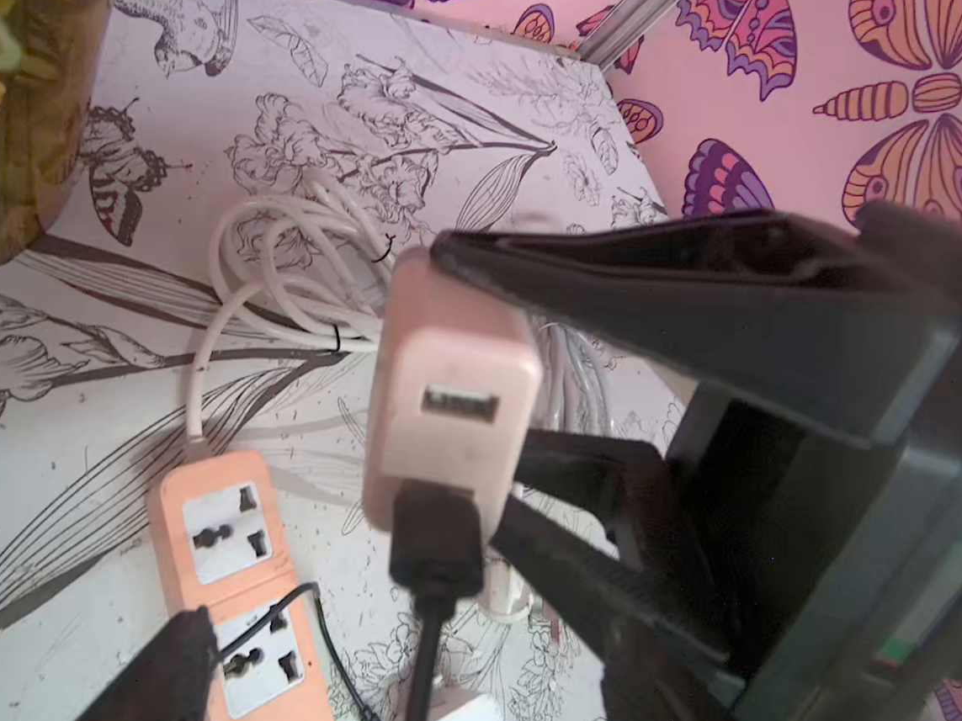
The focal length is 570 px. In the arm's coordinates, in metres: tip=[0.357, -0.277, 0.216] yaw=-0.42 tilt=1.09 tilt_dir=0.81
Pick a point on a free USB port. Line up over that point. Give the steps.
Free USB port: at (447, 400)
Going straight down, the gripper lands at: (412, 645)
Error right in the image ≈ -0.005 m (as if seen from straight overhead; perspective puts the point's pixel right of the landing spot)
Error up in the image ≈ 0.034 m
Image right, in the arm's axes = (cos(yaw), sin(yaw)) = (cos(-0.42), sin(-0.42)) = (0.913, -0.408)
Image up, in the arm's axes = (-sin(yaw), cos(yaw)) = (0.408, 0.913)
Move = error right × image right + error up × image up = -0.005 × (0.913, -0.408) + 0.034 × (0.408, 0.913) = (0.009, 0.033) m
New position = tip + move = (0.357, -0.277) + (0.009, 0.033) = (0.366, -0.244) m
Length of the move = √(0.009² + 0.033²) = 0.034 m
Lined up before moving (within 0.02 m)? 0.034 ≥ 0.02, so no
